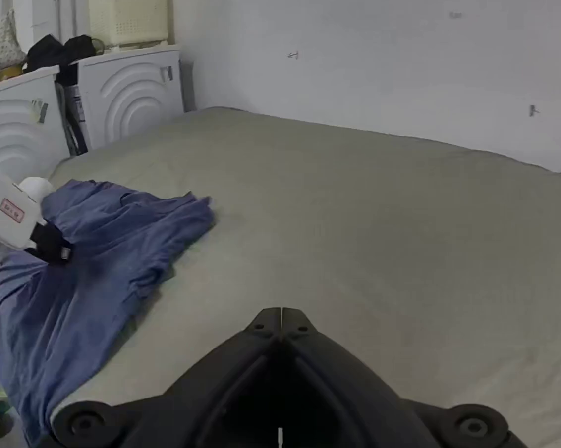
Looking at this photo, what's the depth of the point at <233, 275>, in m? Answer in JSON. -> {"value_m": 0.377}
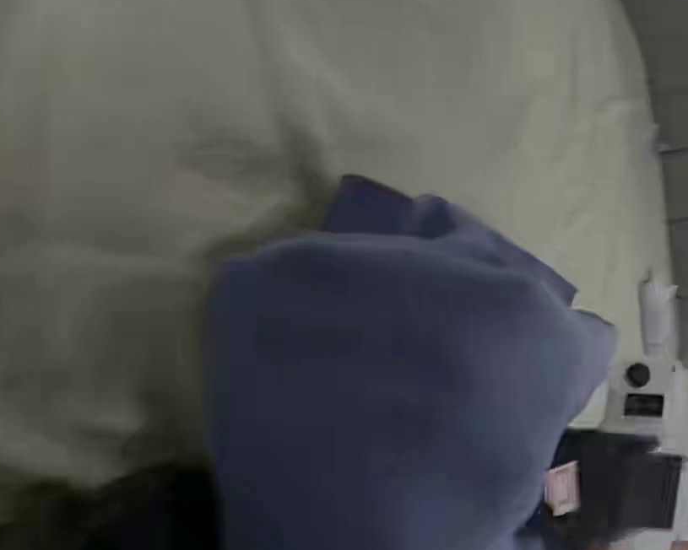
Looking at this photo, what's the depth of the point at <625, 414>, in m? Answer in JSON. -> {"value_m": 0.207}
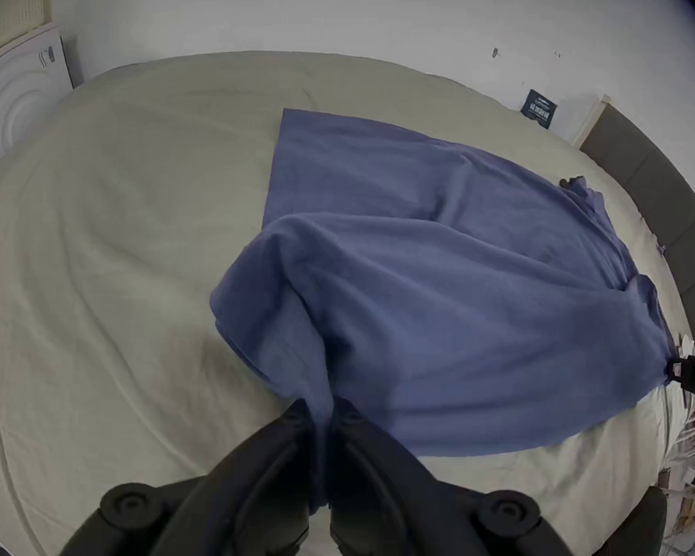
Looking at this photo, what's the depth of the point at <140, 345>, in m? Answer in JSON. -> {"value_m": 0.113}
